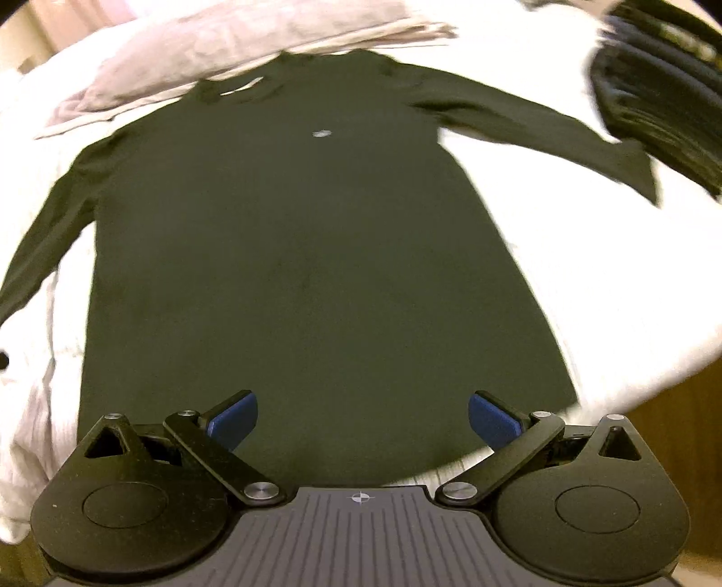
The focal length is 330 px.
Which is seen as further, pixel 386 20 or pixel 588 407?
pixel 386 20

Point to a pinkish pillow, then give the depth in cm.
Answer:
(216,49), 43.3 cm

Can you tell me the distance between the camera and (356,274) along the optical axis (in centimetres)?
34.4

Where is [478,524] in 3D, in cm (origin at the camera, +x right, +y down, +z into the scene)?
(2.1, 3.7, 4.5)

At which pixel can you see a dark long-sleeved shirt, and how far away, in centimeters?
[289,252], 35.4 centimeters

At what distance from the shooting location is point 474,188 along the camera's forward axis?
1.243 ft

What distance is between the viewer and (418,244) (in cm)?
35.3

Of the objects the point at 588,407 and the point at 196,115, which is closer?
the point at 588,407

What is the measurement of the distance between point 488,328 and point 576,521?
0.297m

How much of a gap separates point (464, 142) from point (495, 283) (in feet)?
0.702

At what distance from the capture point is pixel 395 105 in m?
0.431

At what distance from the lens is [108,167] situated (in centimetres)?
39.5

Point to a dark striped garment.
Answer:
[667,108]

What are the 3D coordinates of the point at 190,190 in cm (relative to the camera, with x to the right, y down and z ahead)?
(-21.4, -14.9, 37.8)

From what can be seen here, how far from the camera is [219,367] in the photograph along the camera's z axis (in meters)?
0.315

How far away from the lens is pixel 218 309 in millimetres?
333

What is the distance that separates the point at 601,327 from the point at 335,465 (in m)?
0.334

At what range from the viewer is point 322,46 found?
45.1cm

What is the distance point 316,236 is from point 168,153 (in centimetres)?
28.0
